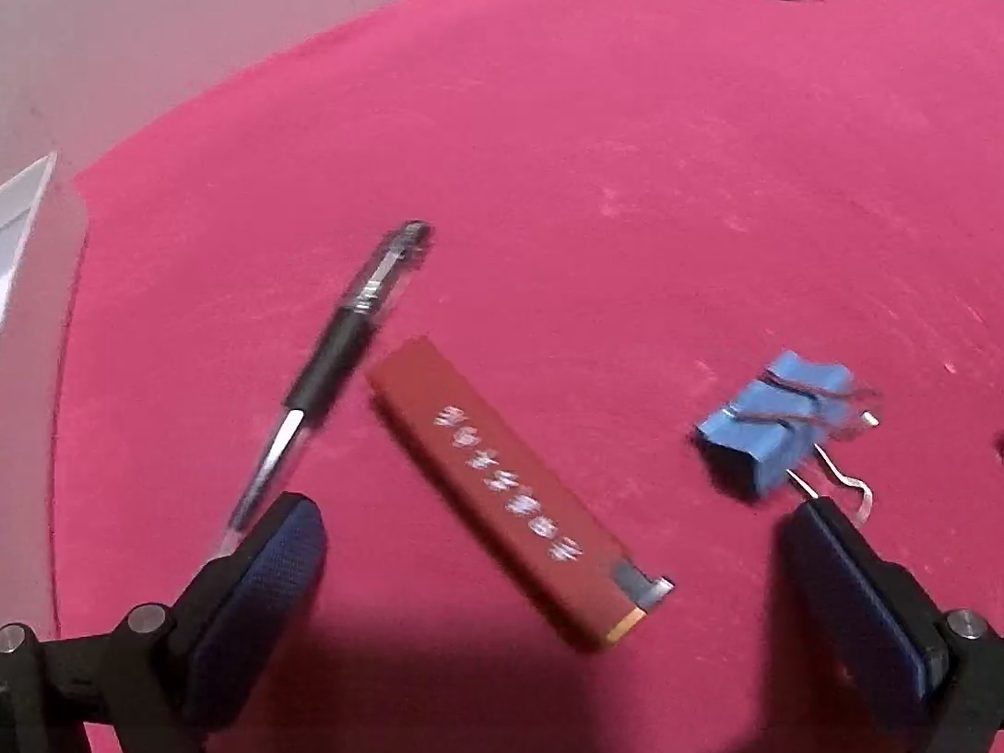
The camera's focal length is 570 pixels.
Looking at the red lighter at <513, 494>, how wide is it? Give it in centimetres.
roughly 1.7 centimetres
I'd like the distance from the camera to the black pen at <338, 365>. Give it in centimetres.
roughly 13.0 centimetres
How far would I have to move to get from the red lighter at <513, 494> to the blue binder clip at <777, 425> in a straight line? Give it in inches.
roughly 2.2 inches
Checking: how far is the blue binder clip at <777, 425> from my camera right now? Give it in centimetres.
roughly 11.0 centimetres
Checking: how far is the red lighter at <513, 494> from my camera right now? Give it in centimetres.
roughly 10.4 centimetres
